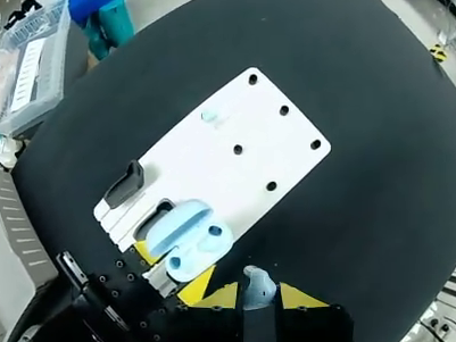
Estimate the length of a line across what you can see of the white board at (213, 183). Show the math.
Actual size ≈ 15.9 cm
Edge pixels: (168, 133), (252, 226)
Size in the image = √((252 − 168)² + (226 − 133)²) = 125 px
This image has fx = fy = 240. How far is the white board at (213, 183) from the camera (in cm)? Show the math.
Distance = focal length × actual size / size in the image = 240 × 15.9 / 125 = 30.5 cm
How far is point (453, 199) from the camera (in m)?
0.350
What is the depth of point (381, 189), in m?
0.325
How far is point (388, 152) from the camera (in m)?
0.329
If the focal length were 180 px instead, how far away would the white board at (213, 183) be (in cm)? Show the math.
Distance = focal length × actual size / size in the image = 180 × 15.9 / 125 = 22.9 cm
